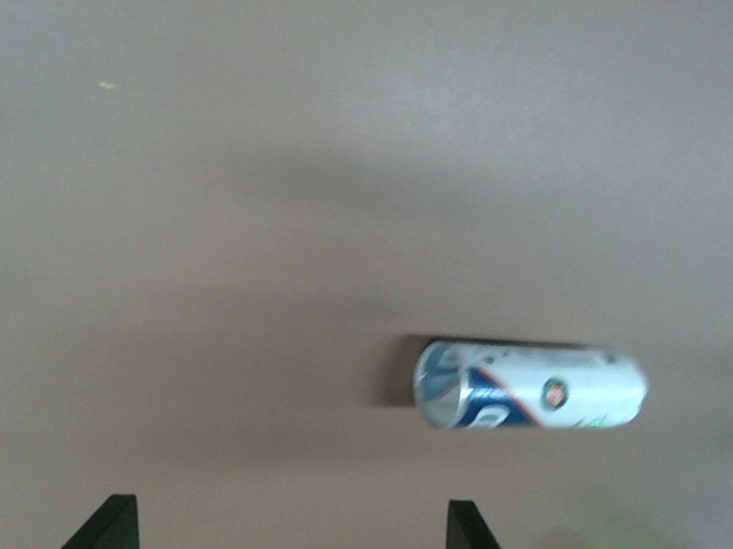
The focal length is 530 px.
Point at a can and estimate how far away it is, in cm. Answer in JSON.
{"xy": [471, 384], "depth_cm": 43.2}
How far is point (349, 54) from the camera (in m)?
0.37
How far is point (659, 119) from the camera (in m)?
0.46
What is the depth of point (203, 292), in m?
0.41
